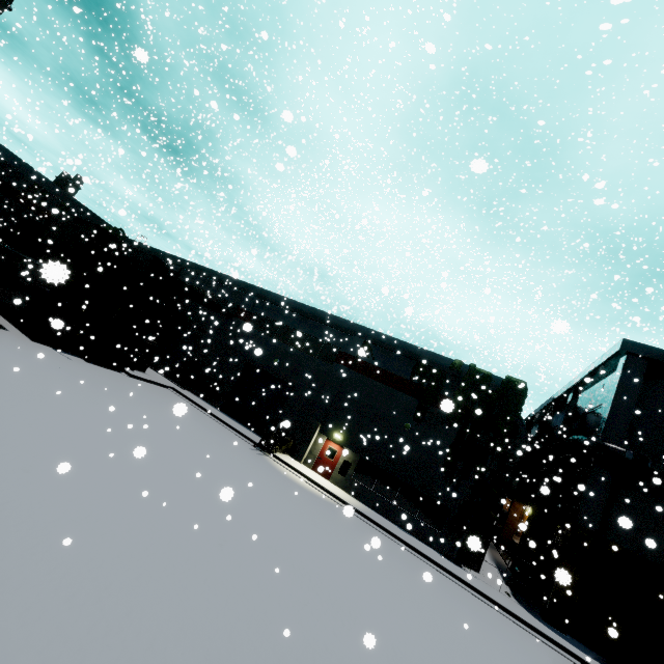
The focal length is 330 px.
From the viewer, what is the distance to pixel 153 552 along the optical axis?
705 cm

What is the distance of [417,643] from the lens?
29.3 ft

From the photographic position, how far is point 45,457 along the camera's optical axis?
8.40 meters

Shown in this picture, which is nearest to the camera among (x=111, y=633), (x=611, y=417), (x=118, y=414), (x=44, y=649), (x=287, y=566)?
(x=44, y=649)

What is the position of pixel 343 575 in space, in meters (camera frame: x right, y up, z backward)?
(0.38, -7.77, -10.61)

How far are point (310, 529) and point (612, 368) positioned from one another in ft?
71.3

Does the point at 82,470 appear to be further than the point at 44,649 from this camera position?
Yes

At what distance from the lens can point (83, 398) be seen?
14.0 metres

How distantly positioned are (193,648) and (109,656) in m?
1.29

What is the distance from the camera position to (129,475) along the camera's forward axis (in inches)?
381

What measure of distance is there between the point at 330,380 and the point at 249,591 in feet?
57.3

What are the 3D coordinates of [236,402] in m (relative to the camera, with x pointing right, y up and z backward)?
(-7.85, -5.72, -27.14)

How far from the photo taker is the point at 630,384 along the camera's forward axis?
18.8 metres

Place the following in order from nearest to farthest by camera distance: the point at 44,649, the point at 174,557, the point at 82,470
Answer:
the point at 44,649, the point at 174,557, the point at 82,470

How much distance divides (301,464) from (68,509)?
677 inches

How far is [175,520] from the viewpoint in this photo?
868 cm

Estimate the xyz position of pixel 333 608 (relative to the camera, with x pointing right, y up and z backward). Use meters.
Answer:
(0.04, -7.07, -8.49)

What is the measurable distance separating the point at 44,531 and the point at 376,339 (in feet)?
68.2

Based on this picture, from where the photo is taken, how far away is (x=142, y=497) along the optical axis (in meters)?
8.93

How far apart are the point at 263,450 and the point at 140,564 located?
48.2 ft

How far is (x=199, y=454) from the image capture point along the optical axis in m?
14.7

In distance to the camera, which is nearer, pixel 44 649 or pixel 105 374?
pixel 44 649

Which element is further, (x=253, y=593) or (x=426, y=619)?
(x=426, y=619)
